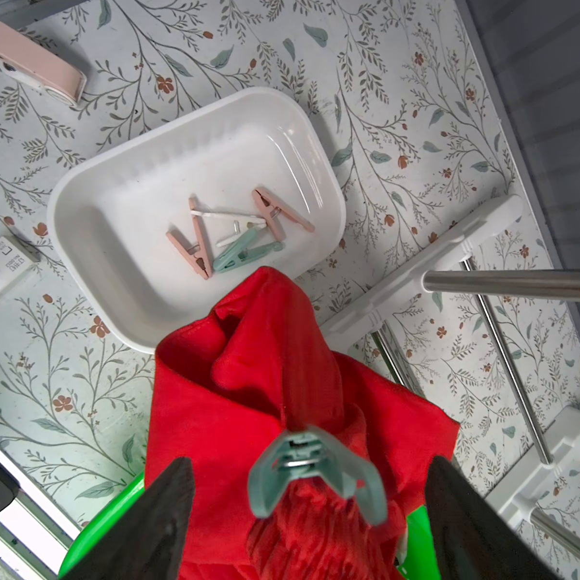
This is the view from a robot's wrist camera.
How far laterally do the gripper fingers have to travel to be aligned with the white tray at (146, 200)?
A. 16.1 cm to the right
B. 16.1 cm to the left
B. 16.1 cm to the left
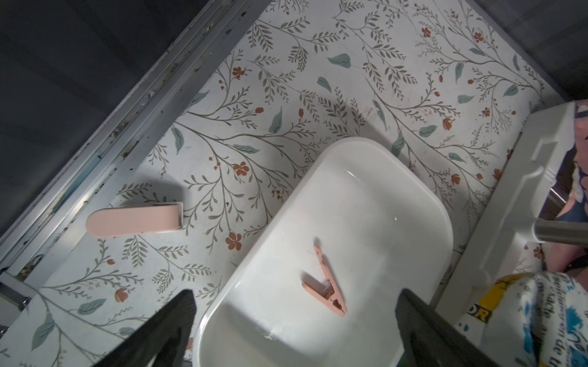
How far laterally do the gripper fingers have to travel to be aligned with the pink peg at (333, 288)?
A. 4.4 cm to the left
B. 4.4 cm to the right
B. 4.4 cm to the right
